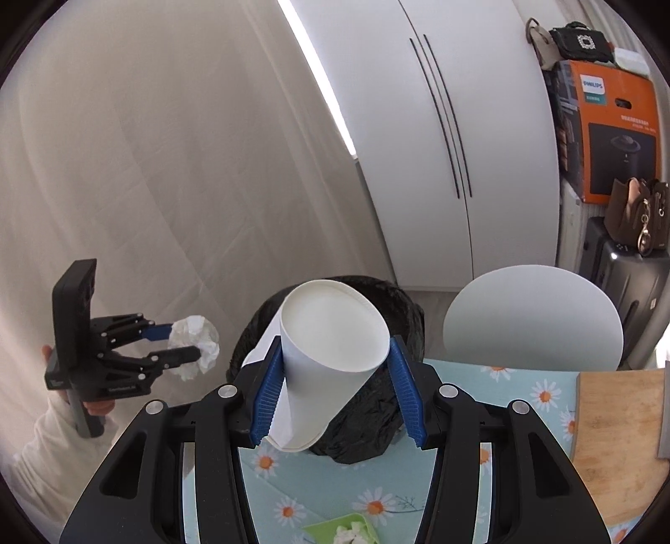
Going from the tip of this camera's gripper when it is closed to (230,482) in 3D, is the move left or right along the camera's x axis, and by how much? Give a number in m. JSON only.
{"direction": "left", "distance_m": 0.024}

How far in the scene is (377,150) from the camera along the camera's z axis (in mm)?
1148

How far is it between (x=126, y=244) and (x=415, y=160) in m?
1.178

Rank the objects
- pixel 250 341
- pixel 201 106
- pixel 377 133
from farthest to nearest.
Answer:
pixel 377 133
pixel 201 106
pixel 250 341

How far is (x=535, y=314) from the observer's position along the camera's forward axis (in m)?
0.367

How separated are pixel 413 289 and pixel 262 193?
1193 mm

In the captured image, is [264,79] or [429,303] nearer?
[264,79]

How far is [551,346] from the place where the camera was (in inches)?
13.52

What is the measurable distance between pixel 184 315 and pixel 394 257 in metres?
1.244

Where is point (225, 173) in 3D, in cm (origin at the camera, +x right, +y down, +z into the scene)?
(-31.1, -30.1, 65.1)

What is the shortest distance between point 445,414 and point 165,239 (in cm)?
65.1

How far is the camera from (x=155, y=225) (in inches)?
19.62

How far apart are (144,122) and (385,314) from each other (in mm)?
710

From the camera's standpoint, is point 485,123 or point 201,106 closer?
point 201,106

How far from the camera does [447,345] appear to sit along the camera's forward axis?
480 millimetres

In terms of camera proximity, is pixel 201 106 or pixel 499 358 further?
pixel 201 106

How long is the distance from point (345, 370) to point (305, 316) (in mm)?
28

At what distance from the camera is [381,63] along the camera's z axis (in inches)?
32.74

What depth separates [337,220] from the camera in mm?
1090

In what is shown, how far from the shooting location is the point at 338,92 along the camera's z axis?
101.5 centimetres

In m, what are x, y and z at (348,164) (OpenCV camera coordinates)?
(0.068, -0.564, 1.188)

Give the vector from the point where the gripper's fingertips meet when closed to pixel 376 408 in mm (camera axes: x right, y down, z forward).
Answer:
(35, 75, 69)

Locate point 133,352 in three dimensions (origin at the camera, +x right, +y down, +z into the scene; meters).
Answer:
(-0.465, 0.173, 0.446)

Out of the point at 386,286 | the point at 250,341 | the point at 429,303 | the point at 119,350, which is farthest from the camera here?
the point at 429,303

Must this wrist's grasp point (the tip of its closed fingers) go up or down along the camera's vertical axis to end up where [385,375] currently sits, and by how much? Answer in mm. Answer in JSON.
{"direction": "down", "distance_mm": 48}

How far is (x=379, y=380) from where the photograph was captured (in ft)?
0.684

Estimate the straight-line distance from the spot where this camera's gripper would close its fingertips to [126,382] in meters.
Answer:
0.181
